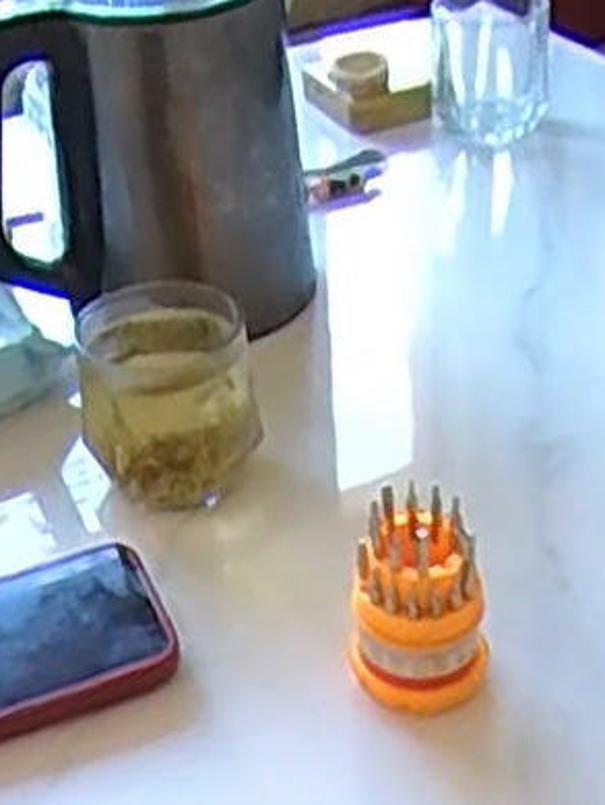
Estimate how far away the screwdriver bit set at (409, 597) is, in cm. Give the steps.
Opposite edges: (412, 482), (412, 713)
Physical size ≈ 8.5 cm
Apparent size = 713 - 482 = 231 px
Focal length ≈ 1340 px
Distance = focal length × physical size / apparent size = 1340 × 8.5 / 231 = 49.3 cm
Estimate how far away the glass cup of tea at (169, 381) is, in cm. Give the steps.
Opposite edges: (168, 280), (168, 510)
Physical size ≈ 10.6 cm
Apparent size = 510 - 280 = 230 px
Distance = focal length × physical size / apparent size = 1340 × 10.6 / 230 = 61.8 cm
